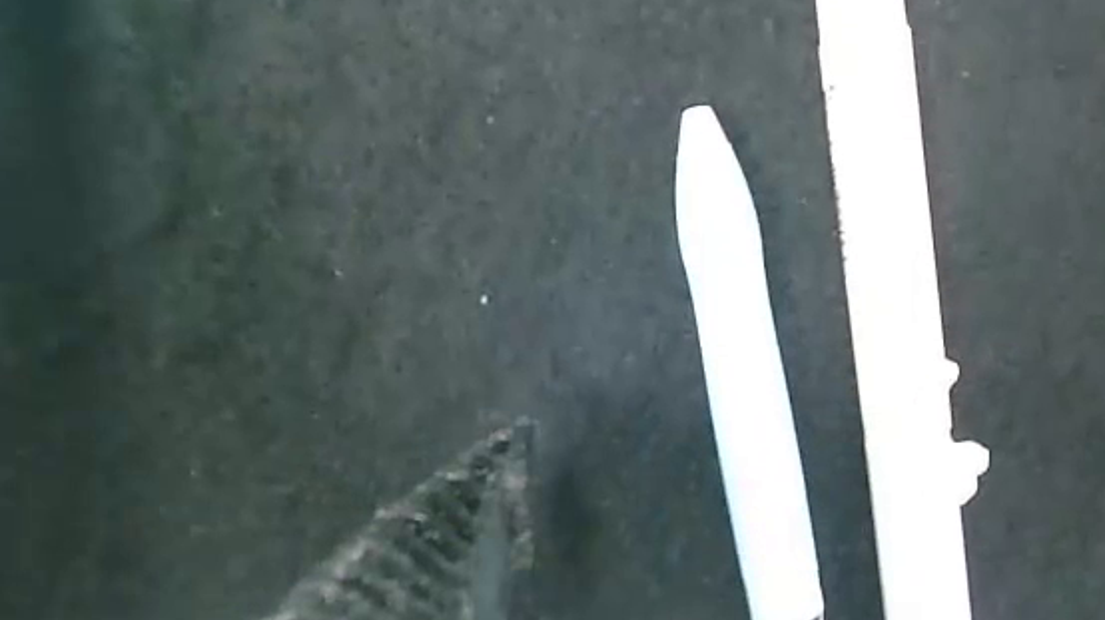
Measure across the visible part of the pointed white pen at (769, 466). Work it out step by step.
True size ≈ 1.2 cm
Edges: (722, 475), (801, 461)
Size in the image = sqrt((801 - 722)^2 + (475 - 461)^2) = 80 px
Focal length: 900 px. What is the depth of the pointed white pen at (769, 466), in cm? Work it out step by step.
Depth = focal length * true size / size in the image = 900 * 1.2 / 80 = 13.5 cm
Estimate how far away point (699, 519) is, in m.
0.139
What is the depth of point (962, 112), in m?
0.136
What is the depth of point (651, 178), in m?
0.134
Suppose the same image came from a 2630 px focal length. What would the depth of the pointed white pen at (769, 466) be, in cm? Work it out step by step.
Depth = focal length * true size / size in the image = 2630 * 1.2 / 80 = 39.5 cm
